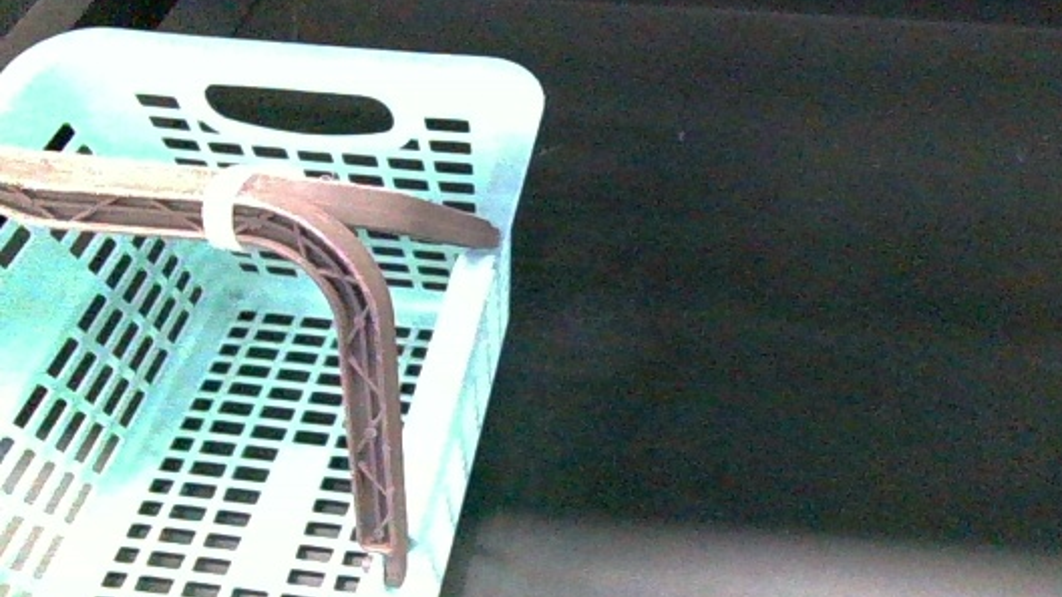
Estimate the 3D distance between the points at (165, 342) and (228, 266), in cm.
6.3
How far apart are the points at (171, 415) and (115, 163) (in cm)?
34.6
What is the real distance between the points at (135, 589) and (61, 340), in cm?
15.0
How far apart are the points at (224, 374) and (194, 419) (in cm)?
3.3
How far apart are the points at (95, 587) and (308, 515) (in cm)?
11.9
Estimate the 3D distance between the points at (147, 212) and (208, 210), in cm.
2.1
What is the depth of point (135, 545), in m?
0.460
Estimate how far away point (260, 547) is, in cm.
46.0
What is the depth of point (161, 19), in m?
0.684
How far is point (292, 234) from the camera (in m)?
0.215
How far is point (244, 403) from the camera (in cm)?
52.4
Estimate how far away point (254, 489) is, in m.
0.488
